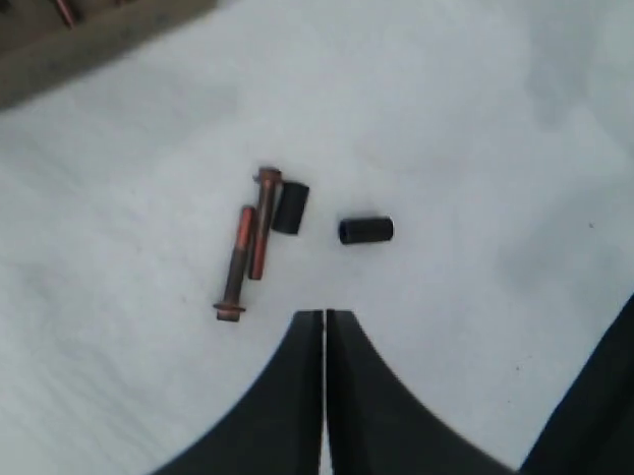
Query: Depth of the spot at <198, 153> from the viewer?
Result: 314 mm
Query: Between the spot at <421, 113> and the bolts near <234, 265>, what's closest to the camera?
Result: the bolts near <234, 265>
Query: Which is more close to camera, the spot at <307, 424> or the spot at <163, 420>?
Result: the spot at <307, 424>
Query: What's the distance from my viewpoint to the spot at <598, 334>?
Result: 398 mm
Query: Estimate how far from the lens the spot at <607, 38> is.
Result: 409 mm
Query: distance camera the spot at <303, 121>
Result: 334 mm
